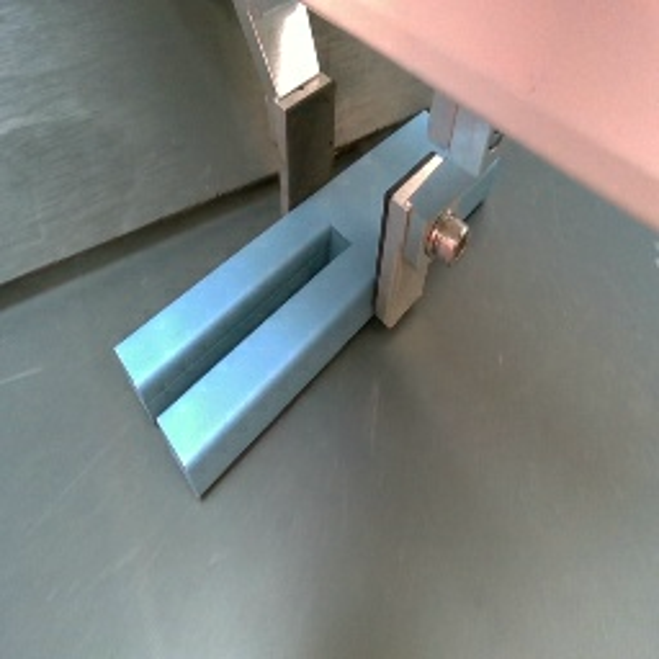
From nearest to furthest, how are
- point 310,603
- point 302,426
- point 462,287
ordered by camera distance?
point 310,603
point 302,426
point 462,287

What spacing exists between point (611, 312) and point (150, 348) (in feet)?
0.52

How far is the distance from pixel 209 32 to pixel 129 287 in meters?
0.08

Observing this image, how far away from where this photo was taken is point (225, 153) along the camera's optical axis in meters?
0.17

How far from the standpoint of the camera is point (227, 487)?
0.11 meters

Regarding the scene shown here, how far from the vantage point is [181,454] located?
99 mm

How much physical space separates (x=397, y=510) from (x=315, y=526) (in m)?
0.02

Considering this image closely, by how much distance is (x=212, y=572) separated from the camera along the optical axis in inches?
4.05

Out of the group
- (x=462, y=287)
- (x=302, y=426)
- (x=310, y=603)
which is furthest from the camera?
(x=462, y=287)

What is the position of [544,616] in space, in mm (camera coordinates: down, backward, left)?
(52, -98, -54)

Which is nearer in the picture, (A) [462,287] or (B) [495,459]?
(B) [495,459]

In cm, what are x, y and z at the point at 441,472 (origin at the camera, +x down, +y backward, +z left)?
(3.0, -11.6, -3.5)

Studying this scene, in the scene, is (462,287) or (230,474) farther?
(462,287)

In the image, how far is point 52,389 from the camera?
130 millimetres

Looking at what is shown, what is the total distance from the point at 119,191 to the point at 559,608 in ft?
0.57

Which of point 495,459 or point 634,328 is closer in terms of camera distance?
point 495,459

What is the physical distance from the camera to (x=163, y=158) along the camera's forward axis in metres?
0.16

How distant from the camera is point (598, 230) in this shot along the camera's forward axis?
0.17 meters

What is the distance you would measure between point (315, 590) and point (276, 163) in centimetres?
12.9

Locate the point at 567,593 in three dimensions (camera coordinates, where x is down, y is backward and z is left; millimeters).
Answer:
(49, -100, -62)

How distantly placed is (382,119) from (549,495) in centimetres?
14.2

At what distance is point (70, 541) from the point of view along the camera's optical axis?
107 mm

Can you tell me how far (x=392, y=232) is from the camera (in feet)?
0.36
